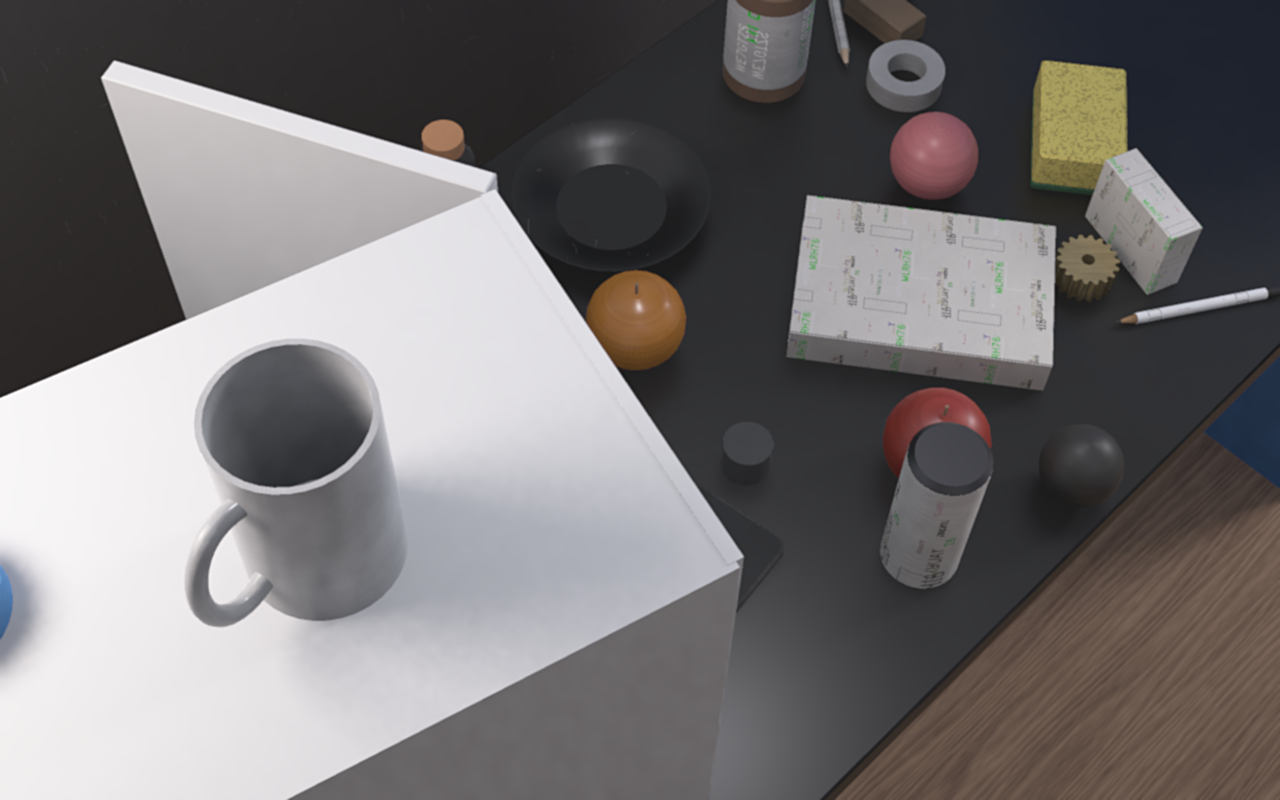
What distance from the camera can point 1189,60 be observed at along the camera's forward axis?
1427 mm

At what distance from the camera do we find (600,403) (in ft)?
2.737

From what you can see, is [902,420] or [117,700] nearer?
[117,700]

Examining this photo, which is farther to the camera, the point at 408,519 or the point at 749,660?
the point at 749,660

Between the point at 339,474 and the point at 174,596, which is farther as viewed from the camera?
the point at 174,596

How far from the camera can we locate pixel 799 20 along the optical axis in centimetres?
132.7

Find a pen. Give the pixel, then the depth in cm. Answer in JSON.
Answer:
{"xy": [1202, 305], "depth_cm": 128.0}

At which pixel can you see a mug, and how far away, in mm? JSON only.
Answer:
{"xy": [292, 441], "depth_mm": 772}

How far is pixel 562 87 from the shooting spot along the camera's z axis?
1887 mm

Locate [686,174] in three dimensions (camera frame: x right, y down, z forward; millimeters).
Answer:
(36, -175, 1332)

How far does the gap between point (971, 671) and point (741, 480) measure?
0.800 m

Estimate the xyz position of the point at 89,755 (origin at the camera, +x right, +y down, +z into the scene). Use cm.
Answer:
(-23.5, 15.2, 73.3)

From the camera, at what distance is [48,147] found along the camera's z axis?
54.67 inches

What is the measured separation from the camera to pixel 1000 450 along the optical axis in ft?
3.993

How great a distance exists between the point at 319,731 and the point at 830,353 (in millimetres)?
603

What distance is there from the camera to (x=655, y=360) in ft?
3.997

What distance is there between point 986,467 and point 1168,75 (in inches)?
20.78

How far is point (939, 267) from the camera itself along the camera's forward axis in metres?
1.265

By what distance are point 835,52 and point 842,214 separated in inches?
7.92
